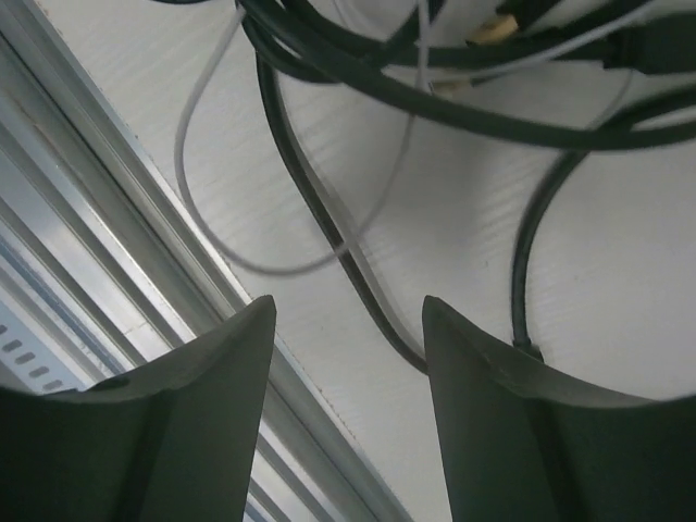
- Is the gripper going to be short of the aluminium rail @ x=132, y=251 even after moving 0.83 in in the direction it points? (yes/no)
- yes
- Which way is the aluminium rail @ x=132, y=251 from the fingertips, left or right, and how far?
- 11 cm left, roughly.
